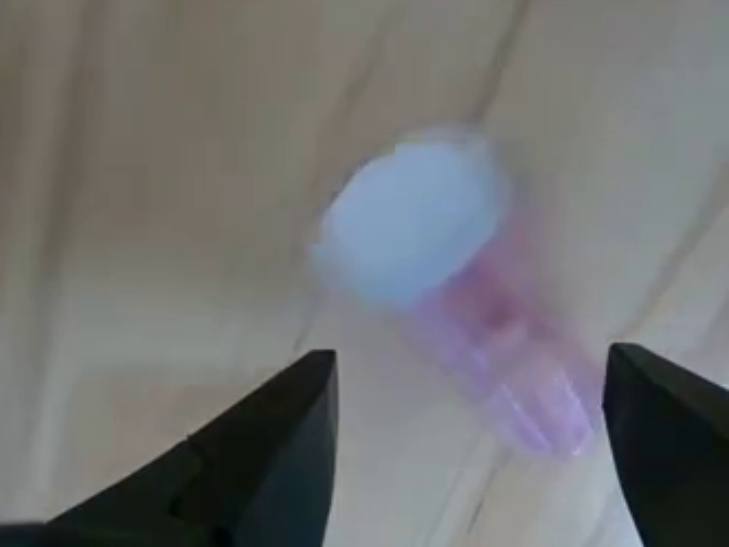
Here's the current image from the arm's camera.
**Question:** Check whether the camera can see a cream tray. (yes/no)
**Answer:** No

